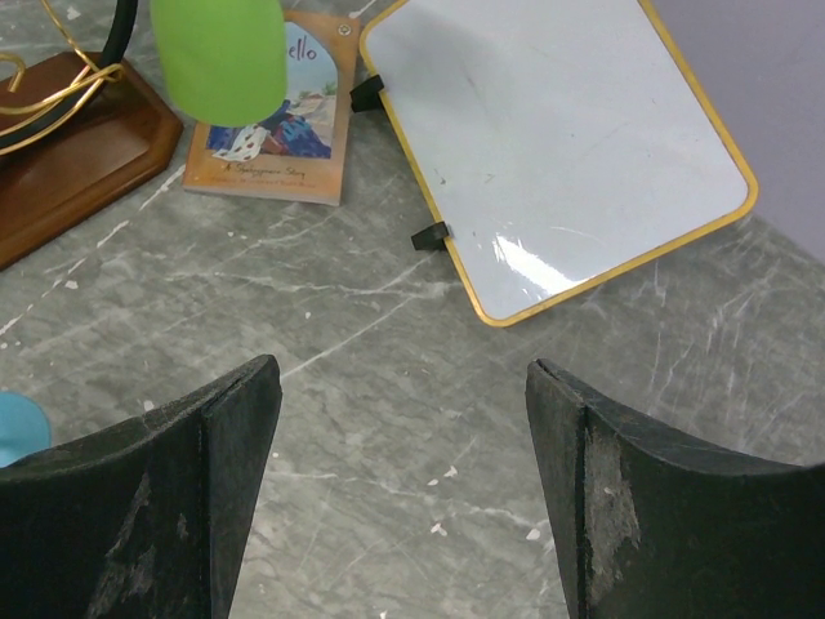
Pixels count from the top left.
What's the depth of the small book at column 288, row 155 in this frame? Tell me briefly.
Maybe 17.0 inches.
What lateral offset do the fingertips have to make up to be aligned with the small book at column 288, row 155? Tell me briefly.
Roughly 4.4 inches to the left.
